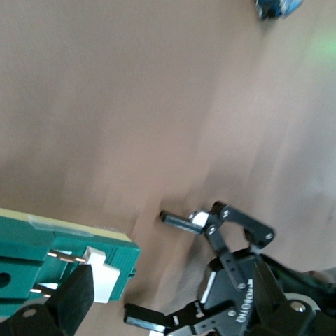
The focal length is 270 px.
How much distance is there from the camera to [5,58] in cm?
16.1

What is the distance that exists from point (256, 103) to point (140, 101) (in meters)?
0.14

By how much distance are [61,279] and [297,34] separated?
338 millimetres

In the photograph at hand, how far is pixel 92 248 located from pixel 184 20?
186 millimetres

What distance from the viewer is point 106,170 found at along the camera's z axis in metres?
0.21

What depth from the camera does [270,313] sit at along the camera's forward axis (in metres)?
0.11

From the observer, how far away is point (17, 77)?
16.6cm

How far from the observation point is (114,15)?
0.616ft

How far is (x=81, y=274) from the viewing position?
0.458ft

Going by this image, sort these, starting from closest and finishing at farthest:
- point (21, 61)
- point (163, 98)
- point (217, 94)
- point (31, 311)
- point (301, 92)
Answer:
point (31, 311), point (21, 61), point (163, 98), point (217, 94), point (301, 92)

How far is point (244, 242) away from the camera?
33.0 centimetres

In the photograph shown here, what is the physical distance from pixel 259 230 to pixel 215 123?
10.8cm

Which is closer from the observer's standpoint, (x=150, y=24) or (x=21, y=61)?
(x=21, y=61)

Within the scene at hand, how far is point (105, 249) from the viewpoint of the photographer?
18.7cm

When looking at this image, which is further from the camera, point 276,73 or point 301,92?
point 301,92

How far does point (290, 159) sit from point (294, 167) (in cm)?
1.6

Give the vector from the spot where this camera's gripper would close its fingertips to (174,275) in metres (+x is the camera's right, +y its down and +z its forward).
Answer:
(0.004, 0.049, 0.111)

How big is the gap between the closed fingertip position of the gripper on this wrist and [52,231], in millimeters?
77

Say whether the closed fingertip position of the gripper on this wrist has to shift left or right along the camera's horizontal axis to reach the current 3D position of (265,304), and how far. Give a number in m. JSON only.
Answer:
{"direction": "right", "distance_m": 0.040}

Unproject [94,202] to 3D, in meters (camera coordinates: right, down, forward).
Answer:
(-0.055, 0.026, 0.210)

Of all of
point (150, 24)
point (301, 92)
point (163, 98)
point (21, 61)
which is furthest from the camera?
point (301, 92)

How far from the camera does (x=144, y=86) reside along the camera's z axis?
212 millimetres

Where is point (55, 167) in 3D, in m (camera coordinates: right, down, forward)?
(-0.075, -0.001, 0.189)

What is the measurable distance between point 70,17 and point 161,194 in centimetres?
14.7

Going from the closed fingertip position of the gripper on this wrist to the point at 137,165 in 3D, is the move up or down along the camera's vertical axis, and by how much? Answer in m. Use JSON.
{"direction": "up", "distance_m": 0.062}

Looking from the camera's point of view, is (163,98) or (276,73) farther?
(276,73)

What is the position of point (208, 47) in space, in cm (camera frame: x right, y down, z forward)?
(3.6, -10.6, 23.6)
